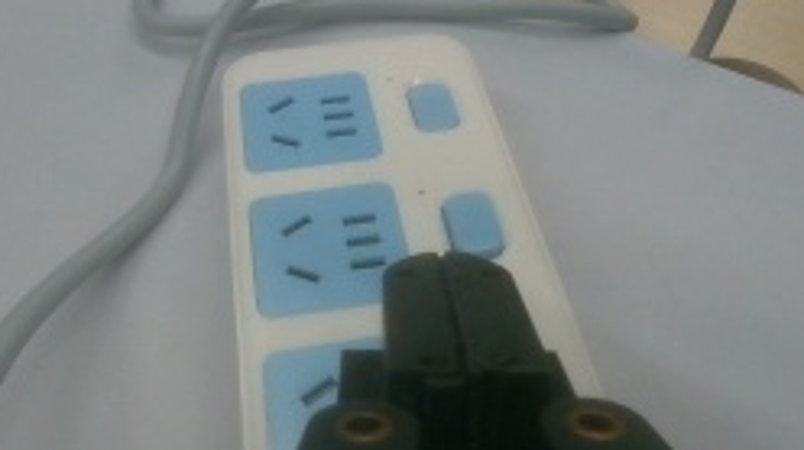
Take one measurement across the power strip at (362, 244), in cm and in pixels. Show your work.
True size ≈ 7.1 cm
Edge pixels: (233, 285), (524, 193)
Size in the image = √((524 − 233)² + (285 − 193)²) = 305 px
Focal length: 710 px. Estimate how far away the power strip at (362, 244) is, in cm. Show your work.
Distance from the camera = focal length × true size ÷ size in the image = 710 × 7.1 ÷ 305 = 16.5 cm
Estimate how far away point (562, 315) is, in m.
0.148
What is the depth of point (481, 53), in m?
0.245
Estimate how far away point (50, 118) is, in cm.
22.9
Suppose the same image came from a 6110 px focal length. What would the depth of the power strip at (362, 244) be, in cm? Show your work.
Distance from the camera = focal length × true size ÷ size in the image = 6110 × 7.1 ÷ 305 = 142.2 cm
